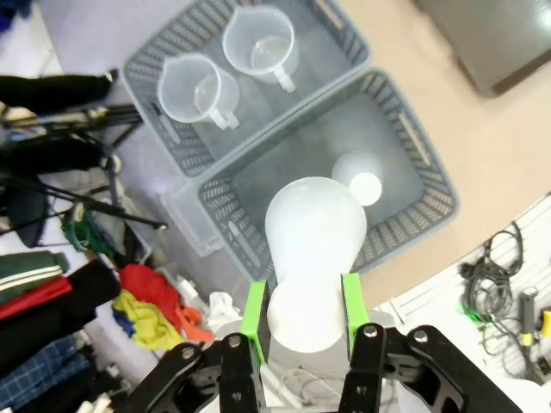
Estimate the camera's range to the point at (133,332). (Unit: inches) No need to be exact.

Approximately 58 inches

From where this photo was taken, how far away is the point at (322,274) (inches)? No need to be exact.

Approximately 6 inches

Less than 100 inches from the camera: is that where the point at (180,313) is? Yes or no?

Yes

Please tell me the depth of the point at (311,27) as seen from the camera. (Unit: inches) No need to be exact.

Approximately 18 inches

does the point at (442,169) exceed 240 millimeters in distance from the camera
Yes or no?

Yes

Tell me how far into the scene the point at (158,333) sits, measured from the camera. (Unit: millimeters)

Approximately 1413 millimeters

